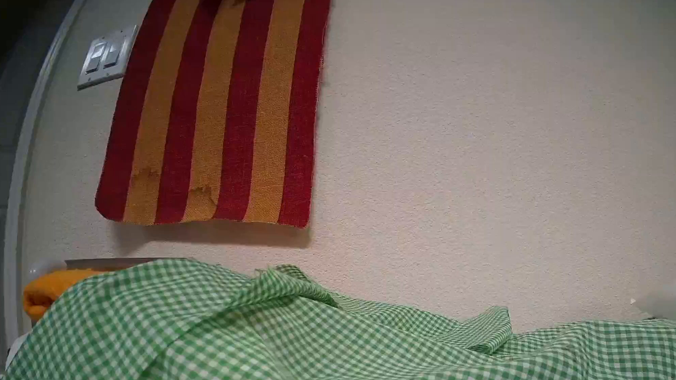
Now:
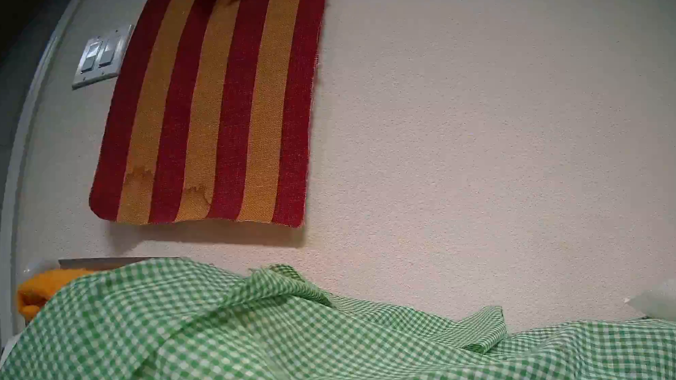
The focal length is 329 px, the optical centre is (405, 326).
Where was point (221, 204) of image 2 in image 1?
[227, 205]
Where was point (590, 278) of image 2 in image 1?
[596, 279]
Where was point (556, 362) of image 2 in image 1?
[563, 362]
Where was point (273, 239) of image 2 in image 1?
[279, 240]
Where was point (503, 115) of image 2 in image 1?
[508, 115]
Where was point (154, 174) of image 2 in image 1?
[160, 175]
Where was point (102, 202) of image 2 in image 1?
[108, 203]
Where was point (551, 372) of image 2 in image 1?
[558, 371]
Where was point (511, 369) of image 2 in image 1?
[519, 369]
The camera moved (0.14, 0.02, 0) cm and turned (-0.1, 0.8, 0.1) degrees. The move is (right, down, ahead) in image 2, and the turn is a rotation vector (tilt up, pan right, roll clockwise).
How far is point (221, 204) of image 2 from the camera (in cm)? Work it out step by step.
Match in image 1: (227, 205)
Lens distortion: too large to triangulate
Depth ≈ 46.1 cm
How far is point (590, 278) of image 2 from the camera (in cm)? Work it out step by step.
Match in image 1: (596, 279)
Lens distortion: too large to triangulate
Depth ≈ 55.8 cm
